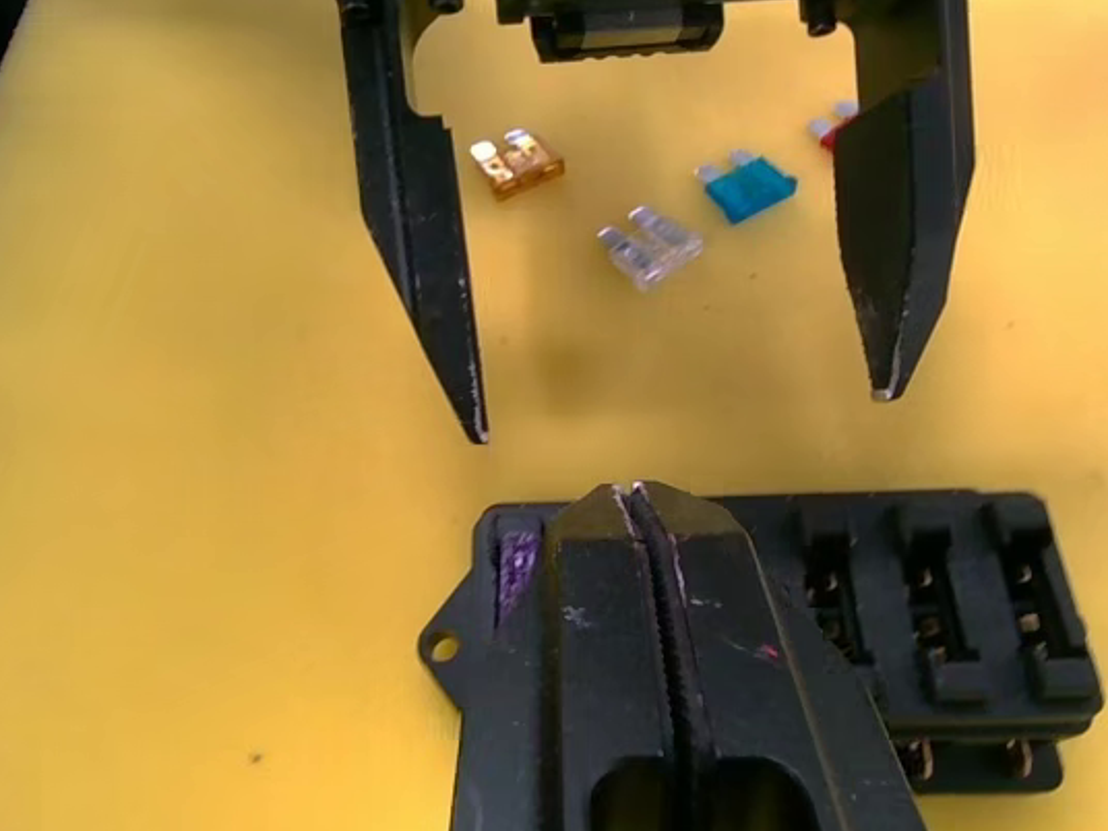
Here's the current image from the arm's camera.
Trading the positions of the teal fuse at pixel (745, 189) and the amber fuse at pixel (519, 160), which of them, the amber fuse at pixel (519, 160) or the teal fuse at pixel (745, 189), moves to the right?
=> The amber fuse.
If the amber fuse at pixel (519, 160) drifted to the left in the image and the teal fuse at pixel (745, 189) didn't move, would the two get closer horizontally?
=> No.
